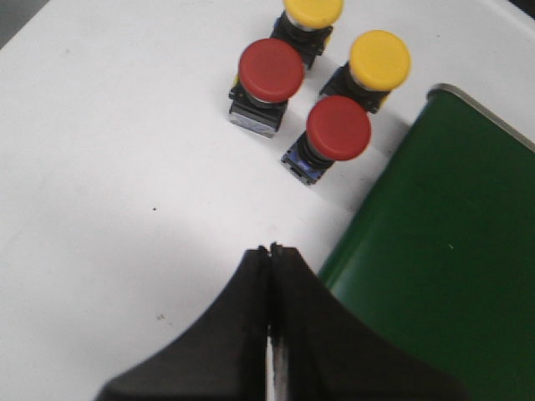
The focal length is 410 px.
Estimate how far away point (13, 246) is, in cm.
26.7
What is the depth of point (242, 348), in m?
0.068
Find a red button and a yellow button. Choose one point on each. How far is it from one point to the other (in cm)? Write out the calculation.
Red button: pixel (270, 70), depth ≈ 23.7 cm
Yellow button: pixel (379, 56), depth ≈ 25.0 cm
Difference in the image plane ≈ 6.8 cm
Depth difference = 25.0 - 23.7 = 1.3 cm
Distance = √(difference in the image plane² + depth difference²) = √(6.8² + 1.3²) = 6.9 cm
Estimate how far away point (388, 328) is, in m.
0.224
